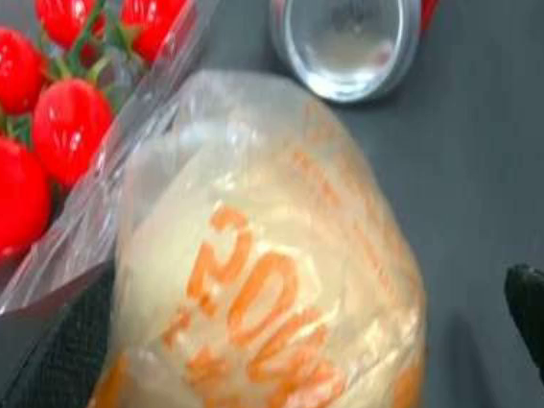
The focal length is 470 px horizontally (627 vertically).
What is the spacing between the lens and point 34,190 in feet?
0.51

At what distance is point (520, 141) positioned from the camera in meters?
0.18

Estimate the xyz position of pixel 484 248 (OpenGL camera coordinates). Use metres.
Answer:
(0.072, -0.011, -0.157)

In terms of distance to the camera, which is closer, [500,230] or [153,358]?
[153,358]

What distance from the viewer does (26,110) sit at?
0.19 metres

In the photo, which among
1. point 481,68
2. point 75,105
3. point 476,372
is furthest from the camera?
point 481,68

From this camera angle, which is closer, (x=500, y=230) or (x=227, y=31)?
(x=500, y=230)

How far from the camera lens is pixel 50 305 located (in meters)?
0.09

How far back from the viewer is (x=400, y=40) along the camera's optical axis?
0.590 feet

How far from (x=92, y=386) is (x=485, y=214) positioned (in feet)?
0.44

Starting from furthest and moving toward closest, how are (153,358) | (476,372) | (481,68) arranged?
(481,68) → (476,372) → (153,358)

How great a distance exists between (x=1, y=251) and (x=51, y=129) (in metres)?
0.03

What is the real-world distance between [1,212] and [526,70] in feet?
0.70

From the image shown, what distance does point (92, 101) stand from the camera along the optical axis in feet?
0.54

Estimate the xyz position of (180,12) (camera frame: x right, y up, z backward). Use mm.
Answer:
(-40, 63, -210)

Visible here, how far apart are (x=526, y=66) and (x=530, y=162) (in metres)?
0.05

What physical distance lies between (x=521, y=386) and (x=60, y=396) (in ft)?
0.39

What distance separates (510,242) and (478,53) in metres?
0.09

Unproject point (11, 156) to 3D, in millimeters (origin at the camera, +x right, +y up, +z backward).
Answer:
(-85, 11, -153)

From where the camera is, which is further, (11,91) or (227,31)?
(227,31)

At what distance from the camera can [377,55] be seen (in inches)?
7.41

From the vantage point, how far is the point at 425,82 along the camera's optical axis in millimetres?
209

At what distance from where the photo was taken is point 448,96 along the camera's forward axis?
0.20m
